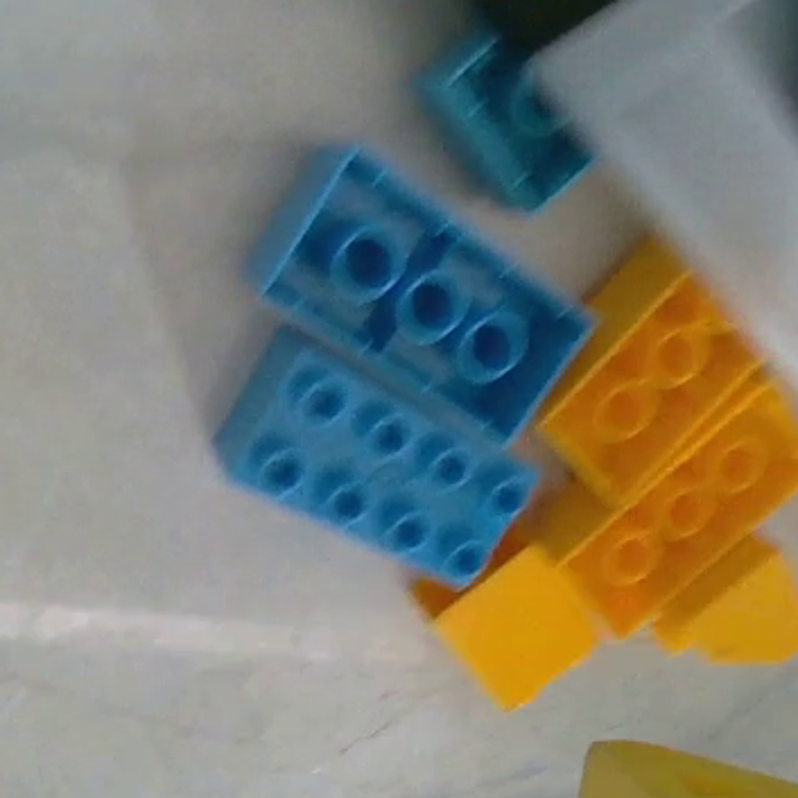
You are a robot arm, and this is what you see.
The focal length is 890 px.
Q1. If I drag the long blue lego at (322, 439) straight toward the small yellow lego at (663, 360), which way does it move in the image, right or left?
1: right
2: left
A1. 1

Q2. Reading the scene right to left like a line of text, which comes first, the long blue lego at (322, 439) or the small yellow lego at (663, 360)?
1: the small yellow lego
2: the long blue lego
A2. 1

